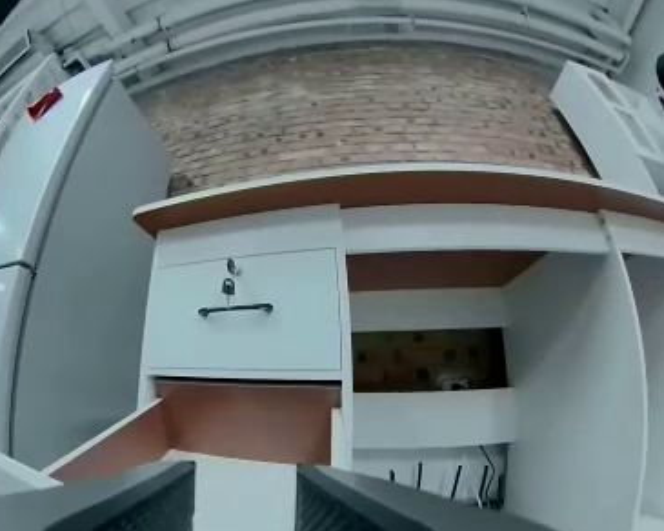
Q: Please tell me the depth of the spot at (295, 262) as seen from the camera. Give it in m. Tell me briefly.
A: The spot at (295, 262) is at a depth of 0.405 m.
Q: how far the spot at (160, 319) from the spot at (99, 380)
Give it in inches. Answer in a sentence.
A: The actual distance between the spot at (160, 319) and the spot at (99, 380) is close to 19.0 in.
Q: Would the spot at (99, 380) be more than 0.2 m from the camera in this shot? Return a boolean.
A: true
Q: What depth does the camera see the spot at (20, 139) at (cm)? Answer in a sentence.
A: The camera is separated from the spot at (20, 139) by 55.1 cm.
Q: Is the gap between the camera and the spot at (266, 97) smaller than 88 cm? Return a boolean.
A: false
